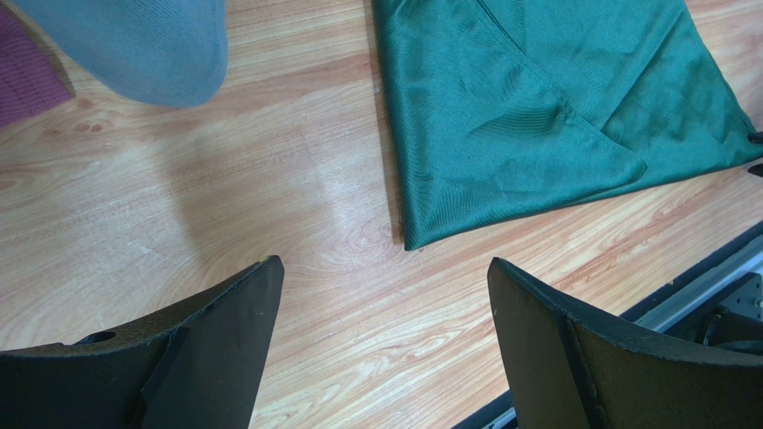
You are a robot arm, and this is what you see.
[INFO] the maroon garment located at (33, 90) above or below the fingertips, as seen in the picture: Above.
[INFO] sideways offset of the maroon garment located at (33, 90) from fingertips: Left by 15cm.
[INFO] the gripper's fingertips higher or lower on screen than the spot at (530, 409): Higher.
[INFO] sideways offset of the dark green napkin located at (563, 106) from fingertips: Right by 13cm.
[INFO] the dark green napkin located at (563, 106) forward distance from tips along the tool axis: 17cm.
